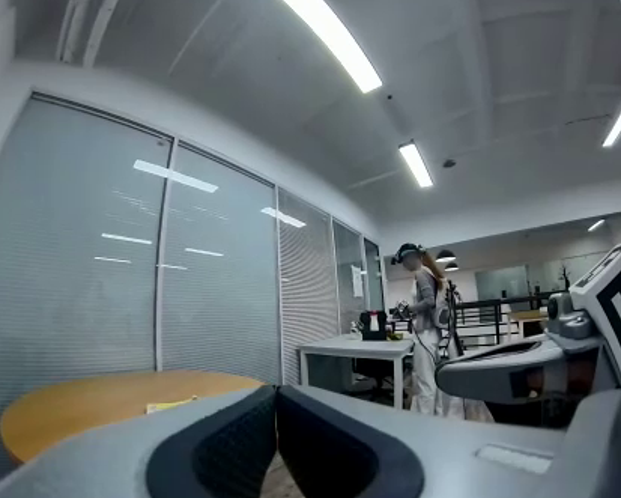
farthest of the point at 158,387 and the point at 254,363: the point at 254,363
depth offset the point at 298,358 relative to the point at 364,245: -7 feet
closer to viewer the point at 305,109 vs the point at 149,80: the point at 149,80
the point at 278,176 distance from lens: 8 feet
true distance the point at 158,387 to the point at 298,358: 5 feet
